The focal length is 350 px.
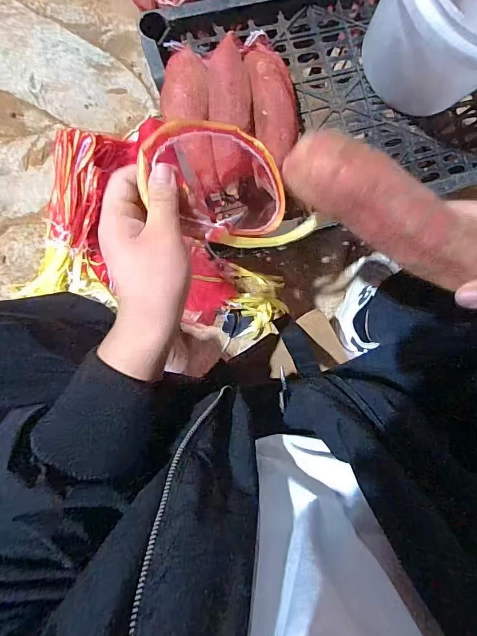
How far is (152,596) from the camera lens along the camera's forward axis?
0.214 metres

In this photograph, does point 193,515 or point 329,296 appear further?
point 329,296

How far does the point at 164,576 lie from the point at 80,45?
924 mm

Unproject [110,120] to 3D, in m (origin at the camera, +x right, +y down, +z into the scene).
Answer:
(-0.263, -0.435, 0.746)

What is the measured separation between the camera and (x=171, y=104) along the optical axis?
1.336 feet

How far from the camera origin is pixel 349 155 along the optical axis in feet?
0.749

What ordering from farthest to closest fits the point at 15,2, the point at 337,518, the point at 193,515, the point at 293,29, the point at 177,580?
1. the point at 15,2
2. the point at 293,29
3. the point at 337,518
4. the point at 193,515
5. the point at 177,580

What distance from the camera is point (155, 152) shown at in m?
0.306

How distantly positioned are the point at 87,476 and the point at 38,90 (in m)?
0.795

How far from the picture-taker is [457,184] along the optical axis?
450mm

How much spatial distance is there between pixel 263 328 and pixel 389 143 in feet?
1.461

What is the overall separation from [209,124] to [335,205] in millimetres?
173

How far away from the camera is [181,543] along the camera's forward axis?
0.757ft

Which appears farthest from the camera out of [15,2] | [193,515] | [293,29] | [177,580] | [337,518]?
[15,2]

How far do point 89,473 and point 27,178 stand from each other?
68.9 cm

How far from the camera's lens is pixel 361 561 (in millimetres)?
248

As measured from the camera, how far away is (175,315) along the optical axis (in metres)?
0.310

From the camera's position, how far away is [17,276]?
31.01 inches

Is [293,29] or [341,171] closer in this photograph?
[341,171]

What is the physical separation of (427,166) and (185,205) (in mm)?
394

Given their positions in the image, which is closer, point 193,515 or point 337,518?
point 193,515

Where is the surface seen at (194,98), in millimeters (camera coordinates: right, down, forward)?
(-49, -272, 404)

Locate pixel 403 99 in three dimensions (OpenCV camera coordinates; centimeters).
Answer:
(24.2, -32.3, 43.6)
